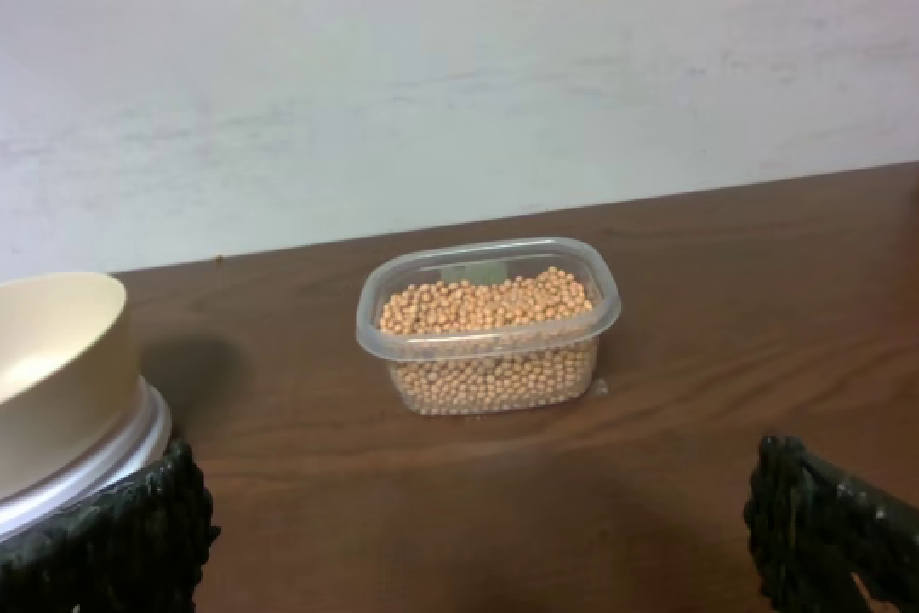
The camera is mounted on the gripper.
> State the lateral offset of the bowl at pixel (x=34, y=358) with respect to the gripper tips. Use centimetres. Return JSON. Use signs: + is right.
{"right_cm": -29.9}
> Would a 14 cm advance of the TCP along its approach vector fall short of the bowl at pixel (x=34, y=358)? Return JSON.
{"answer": true}
